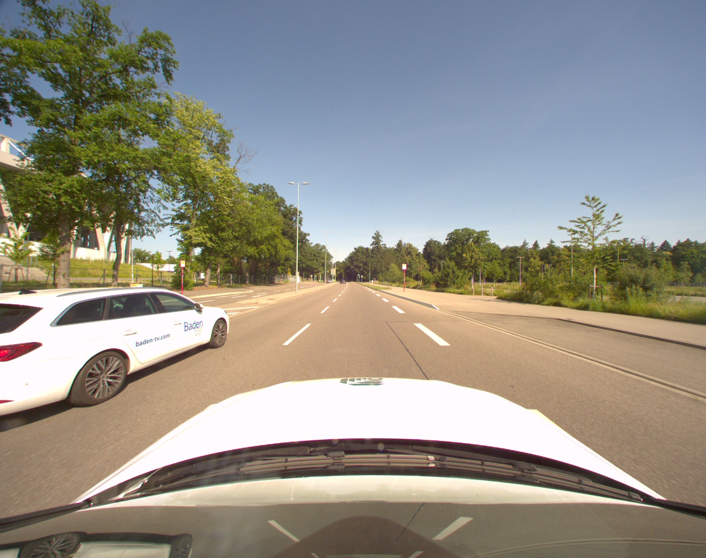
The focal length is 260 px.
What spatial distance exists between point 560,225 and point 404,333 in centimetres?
1467

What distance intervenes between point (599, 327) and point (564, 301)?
26.7ft

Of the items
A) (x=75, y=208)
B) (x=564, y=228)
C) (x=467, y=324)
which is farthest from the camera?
(x=75, y=208)

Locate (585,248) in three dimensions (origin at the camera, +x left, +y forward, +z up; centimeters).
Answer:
(-1237, 1435, 157)

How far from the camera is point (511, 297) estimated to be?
19325mm

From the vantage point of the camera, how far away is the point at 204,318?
5537 millimetres

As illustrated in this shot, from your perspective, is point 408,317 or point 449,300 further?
point 449,300

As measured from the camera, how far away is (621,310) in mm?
12180

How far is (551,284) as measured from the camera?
18913 millimetres

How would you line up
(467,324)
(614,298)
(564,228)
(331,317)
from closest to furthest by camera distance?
(467,324) → (331,317) → (614,298) → (564,228)

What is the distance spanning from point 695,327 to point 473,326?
708 centimetres

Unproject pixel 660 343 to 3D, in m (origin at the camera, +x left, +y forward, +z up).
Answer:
(-7.11, 6.21, -1.53)

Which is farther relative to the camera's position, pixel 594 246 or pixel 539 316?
pixel 594 246

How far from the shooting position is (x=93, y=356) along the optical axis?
324cm

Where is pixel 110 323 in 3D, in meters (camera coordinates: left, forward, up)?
(3.32, 3.54, -0.61)

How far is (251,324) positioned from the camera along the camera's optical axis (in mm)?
9148

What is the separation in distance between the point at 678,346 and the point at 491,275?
58.3 m

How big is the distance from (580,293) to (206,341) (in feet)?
66.3

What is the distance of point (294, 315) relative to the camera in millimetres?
11610

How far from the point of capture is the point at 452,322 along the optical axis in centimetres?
945

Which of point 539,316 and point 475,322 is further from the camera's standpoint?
point 539,316

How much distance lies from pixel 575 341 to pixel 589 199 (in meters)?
12.7

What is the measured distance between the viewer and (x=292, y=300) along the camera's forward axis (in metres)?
19.9
